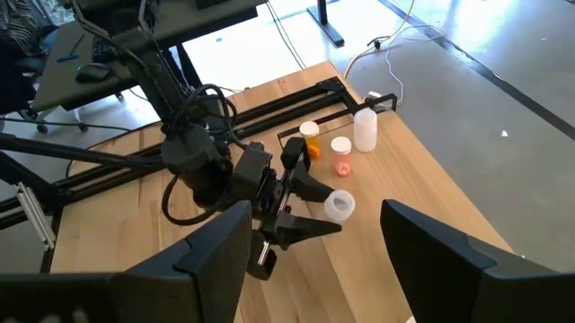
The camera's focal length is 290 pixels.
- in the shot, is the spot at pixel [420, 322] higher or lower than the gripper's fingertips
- lower
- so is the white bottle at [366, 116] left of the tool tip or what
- no
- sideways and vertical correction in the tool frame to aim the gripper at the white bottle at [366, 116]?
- 91 mm to the right, 29 mm down
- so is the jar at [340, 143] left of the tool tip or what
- no
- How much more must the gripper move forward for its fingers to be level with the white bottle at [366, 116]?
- 312 mm
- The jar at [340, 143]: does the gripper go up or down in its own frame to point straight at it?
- down
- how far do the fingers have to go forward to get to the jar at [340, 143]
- 294 mm
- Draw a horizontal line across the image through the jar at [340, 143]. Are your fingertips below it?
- yes
